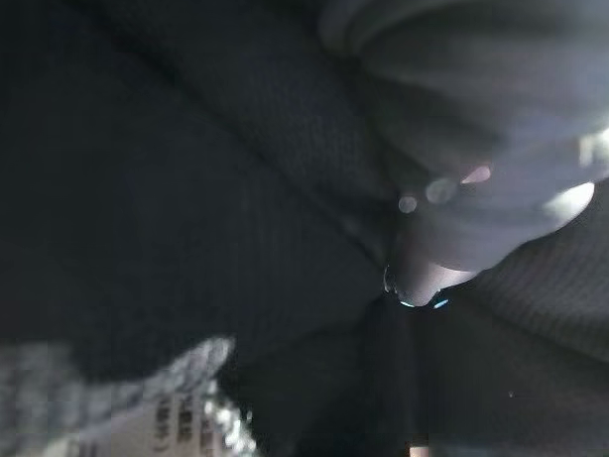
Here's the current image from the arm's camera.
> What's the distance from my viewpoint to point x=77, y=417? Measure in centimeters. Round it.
Depth: 7 centimeters.
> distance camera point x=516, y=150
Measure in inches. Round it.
I'd say 3 inches.
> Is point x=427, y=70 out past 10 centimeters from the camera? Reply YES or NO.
NO.
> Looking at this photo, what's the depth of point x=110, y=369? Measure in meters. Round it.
Point x=110, y=369 sits about 0.09 meters away.
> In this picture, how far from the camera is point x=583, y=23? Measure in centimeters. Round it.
Approximately 8 centimeters.
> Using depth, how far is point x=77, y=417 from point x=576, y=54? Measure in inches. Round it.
The distance is about 6 inches.
